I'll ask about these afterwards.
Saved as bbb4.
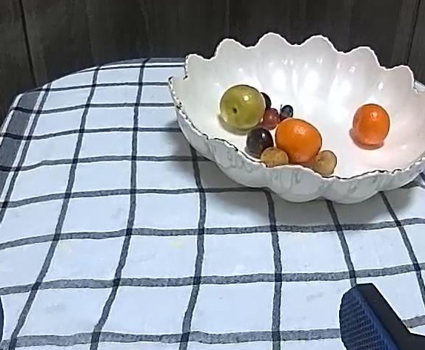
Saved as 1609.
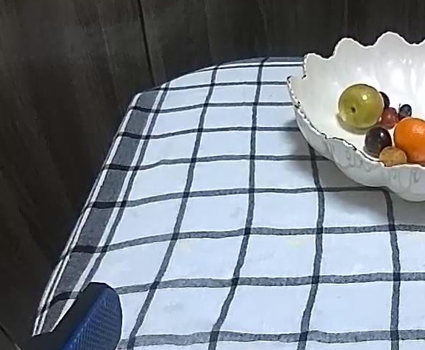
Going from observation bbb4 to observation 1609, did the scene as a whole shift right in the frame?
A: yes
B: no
A
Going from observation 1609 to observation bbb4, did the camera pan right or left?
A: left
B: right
B
